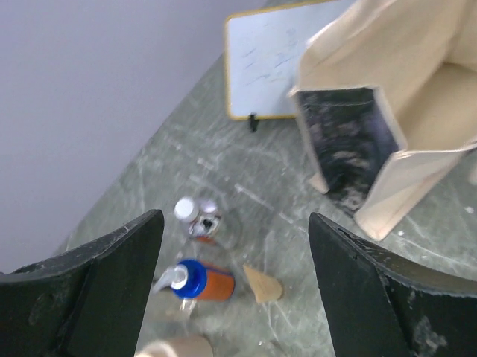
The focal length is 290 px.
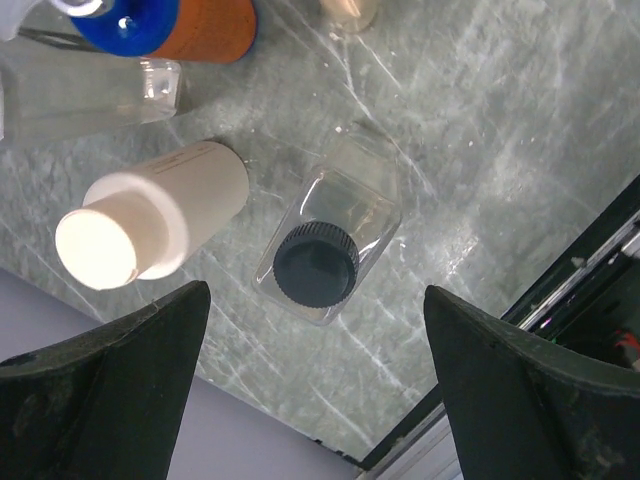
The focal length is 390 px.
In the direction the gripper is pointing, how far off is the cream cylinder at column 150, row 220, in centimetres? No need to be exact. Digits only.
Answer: 7
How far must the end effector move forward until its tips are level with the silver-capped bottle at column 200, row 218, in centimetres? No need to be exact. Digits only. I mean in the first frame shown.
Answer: 16
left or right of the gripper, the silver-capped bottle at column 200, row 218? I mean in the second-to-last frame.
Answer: left
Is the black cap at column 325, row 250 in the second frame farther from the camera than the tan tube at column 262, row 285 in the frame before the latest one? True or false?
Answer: false
